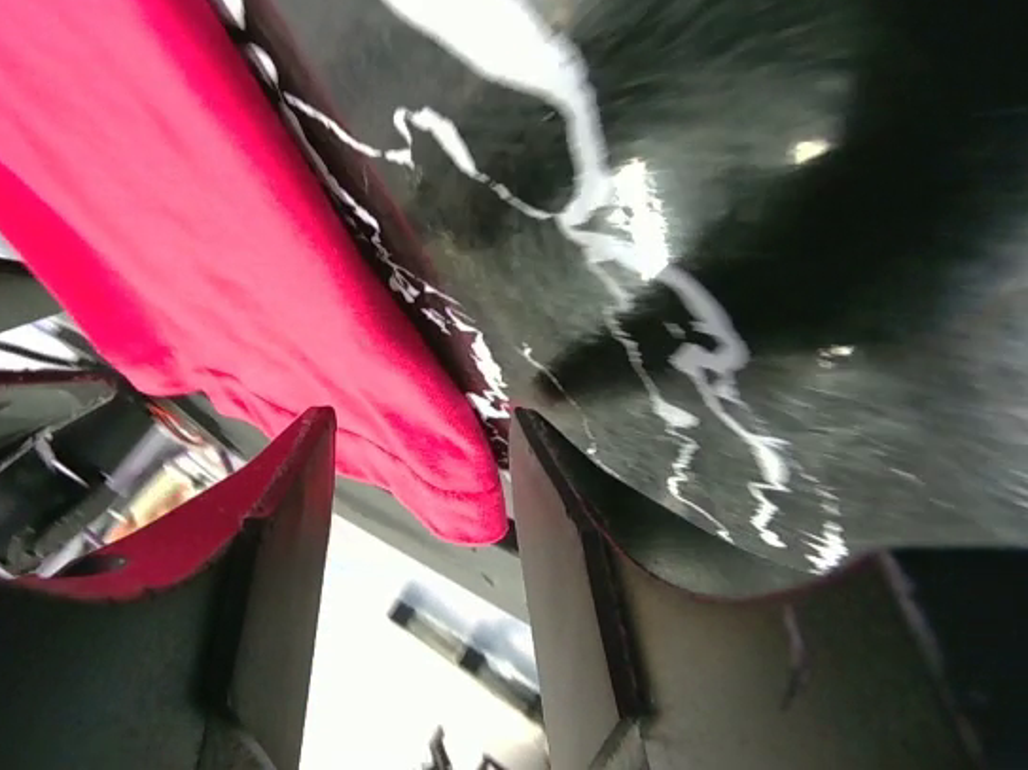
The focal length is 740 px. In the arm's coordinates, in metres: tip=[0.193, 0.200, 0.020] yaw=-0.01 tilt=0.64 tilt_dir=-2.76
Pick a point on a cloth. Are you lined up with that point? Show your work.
Cloth: pixel (12, 4)
Spot straight below the gripper: (448, 382)
Error right in the picture ≈ -0.086 m
Error up in the picture ≈ 0.057 m
Picture right, in the arm's axes = (cos(yaw), sin(yaw)) = (cos(-0.01), sin(-0.01)) = (1.000, -0.010)
Picture up, in the arm's axes = (-sin(yaw), cos(yaw)) = (0.010, 1.000)
Move = error right * picture right + error up * picture up = -0.086 * (1.000, -0.010) + 0.057 * (0.010, 1.000) = (-0.085, 0.058) m
Goal = tip + move = (0.193, 0.200) + (-0.085, 0.058) = (0.108, 0.258) m
Distance to move = sqrt((-0.085)^2 + 0.058^2) = 0.103 m
Lined up (within 0.02 m)? 0.103 >= 0.02, so no
